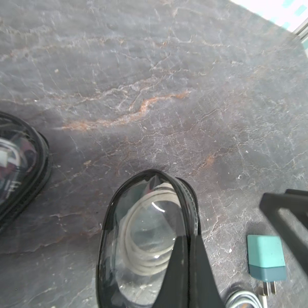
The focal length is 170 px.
Going straight from the surface at (117, 93) to the surface at (27, 121) covers 9.3 centimeters.
Going straight from the surface at (238, 12) to the surface at (221, 241) covers 47.1 centimeters.
Going straight from the surface at (191, 51) to the surface at (71, 224) covers 28.9 centimeters.
From where the picture was taken, the surface at (191, 51) is about 28.8 centimeters away.
The scene depth at the surface at (238, 12) is 37.7 centimeters.
Along the camera's viewing axis, the surface at (221, 241) is 20.9 centimeters out.
In camera coordinates, the surface at (27, 121) has a depth of 19.2 centimeters.
The distance between the lens and the surface at (71, 224) is 17.7 centimeters.
